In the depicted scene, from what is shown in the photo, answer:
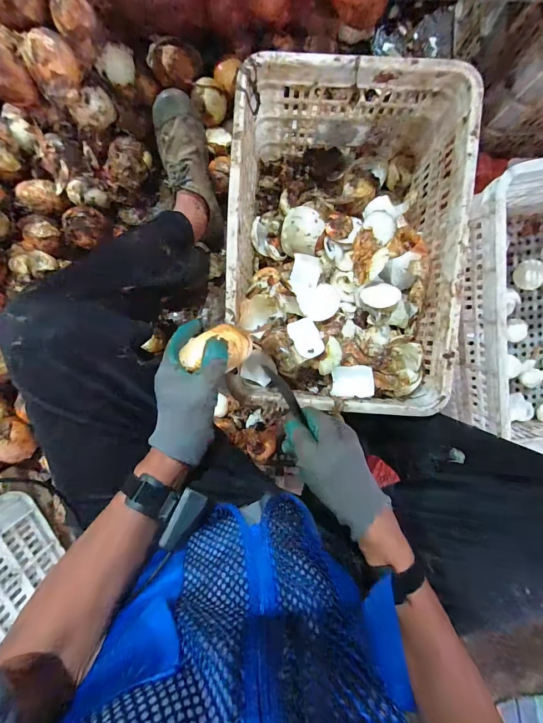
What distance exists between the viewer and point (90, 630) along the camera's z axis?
1.039ft

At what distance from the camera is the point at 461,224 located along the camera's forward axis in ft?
1.555

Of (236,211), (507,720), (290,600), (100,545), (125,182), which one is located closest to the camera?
(290,600)

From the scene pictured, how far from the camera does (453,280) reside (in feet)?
1.594

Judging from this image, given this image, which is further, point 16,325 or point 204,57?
point 204,57

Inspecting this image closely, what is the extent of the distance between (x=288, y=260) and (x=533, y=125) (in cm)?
55.5

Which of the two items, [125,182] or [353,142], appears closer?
[353,142]

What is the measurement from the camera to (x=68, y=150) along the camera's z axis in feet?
2.290

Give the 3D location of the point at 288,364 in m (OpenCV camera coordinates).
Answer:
(0.028, 0.005, 0.514)

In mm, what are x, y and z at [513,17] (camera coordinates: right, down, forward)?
(416, -593, 546)

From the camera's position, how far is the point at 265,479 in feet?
1.433

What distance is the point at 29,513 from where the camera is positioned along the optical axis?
0.668m

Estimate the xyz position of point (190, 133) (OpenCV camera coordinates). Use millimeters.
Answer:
(-153, -429, 597)

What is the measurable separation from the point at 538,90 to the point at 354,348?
52.7 cm

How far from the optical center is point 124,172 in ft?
2.247

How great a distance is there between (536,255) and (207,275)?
759 millimetres

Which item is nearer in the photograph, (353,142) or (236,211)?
(236,211)

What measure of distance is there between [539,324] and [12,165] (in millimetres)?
1191

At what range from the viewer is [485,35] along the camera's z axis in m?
0.626

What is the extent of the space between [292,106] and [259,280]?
29.8 cm

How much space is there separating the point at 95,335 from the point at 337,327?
36.0 cm

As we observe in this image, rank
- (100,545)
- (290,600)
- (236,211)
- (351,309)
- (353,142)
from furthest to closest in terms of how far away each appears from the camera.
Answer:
(353,142), (351,309), (236,211), (100,545), (290,600)

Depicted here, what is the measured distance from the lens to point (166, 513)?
371 mm
